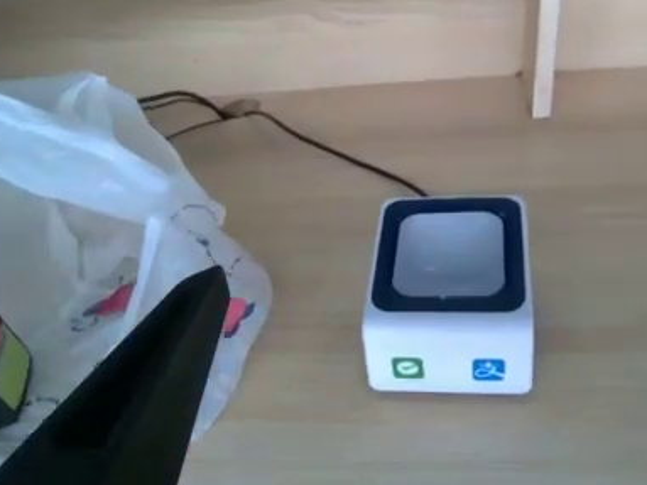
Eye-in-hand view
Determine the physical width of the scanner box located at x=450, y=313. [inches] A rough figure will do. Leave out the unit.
4

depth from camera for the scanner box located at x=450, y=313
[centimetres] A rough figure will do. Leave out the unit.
30

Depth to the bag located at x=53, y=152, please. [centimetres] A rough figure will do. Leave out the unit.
38

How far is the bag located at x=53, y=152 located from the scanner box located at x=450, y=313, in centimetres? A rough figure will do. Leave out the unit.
30

